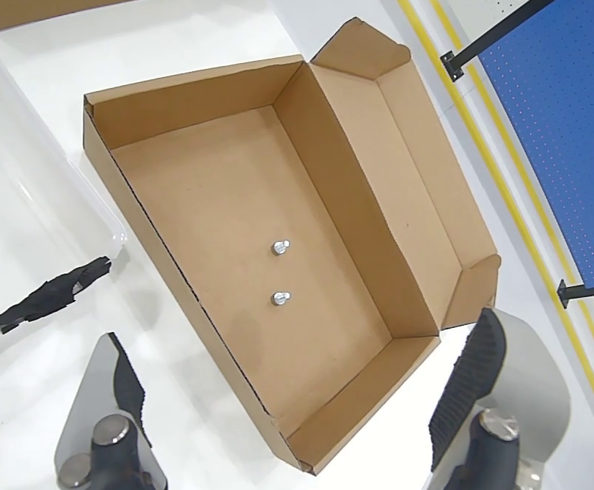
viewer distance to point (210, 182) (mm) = 355
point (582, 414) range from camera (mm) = 1905
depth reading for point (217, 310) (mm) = 324
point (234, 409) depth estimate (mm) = 309
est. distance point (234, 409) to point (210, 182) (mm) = 218
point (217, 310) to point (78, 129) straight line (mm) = 195
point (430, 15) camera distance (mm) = 1760
